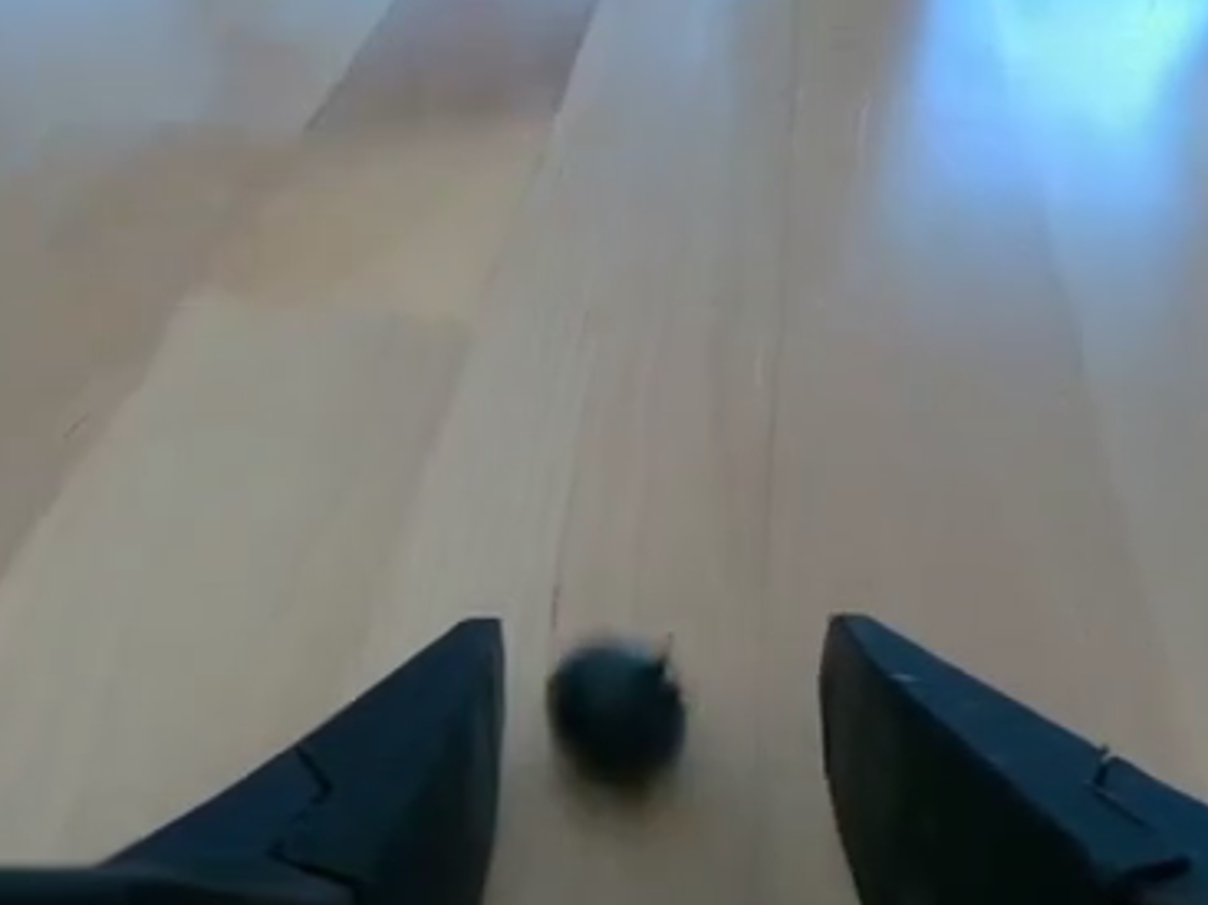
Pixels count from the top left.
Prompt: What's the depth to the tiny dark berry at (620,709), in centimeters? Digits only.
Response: 10.9

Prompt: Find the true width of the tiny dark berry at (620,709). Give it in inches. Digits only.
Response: 0.5

